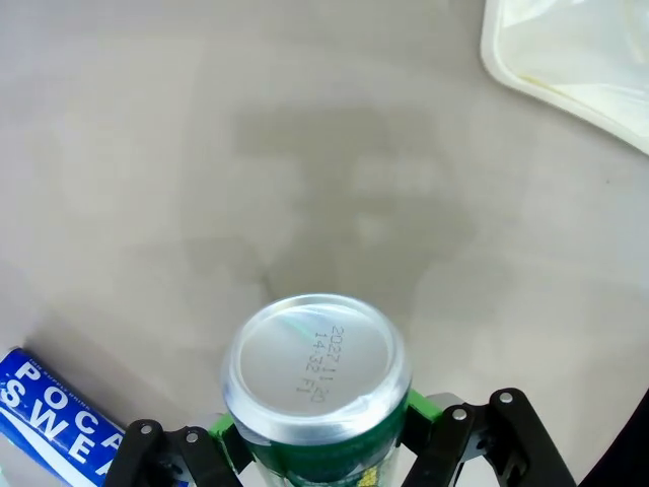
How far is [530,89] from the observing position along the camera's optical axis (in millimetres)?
128

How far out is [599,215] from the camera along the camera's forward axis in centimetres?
15.4

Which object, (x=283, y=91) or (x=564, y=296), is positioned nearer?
(x=283, y=91)

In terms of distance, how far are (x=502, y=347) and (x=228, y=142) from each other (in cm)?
16.7

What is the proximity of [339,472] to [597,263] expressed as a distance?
0.172m

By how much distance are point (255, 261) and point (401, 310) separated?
0.069 m

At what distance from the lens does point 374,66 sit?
12.9 centimetres

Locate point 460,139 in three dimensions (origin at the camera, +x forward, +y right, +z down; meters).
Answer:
(0.139, 0.055, -0.046)

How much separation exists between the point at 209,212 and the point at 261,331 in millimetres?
65

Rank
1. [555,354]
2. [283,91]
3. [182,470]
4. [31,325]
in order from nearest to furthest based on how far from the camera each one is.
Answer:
1. [182,470]
2. [283,91]
3. [31,325]
4. [555,354]

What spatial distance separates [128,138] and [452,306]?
16.3 centimetres

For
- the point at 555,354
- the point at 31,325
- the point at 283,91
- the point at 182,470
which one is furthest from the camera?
the point at 555,354

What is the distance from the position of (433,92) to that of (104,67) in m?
0.137

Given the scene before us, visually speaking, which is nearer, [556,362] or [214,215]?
[214,215]

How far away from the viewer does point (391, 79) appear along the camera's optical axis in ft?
0.430

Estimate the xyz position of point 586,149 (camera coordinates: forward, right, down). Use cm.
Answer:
(14.2, 12.6, -5.0)

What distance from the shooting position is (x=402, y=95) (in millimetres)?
133

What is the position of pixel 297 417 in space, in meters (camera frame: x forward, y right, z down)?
(0.083, -0.007, 0.041)

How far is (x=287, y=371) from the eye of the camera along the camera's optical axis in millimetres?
92

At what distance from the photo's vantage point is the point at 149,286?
15.2 centimetres

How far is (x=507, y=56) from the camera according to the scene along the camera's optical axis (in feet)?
0.398

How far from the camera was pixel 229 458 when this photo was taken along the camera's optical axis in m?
0.103

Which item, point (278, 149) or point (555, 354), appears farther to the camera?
point (555, 354)
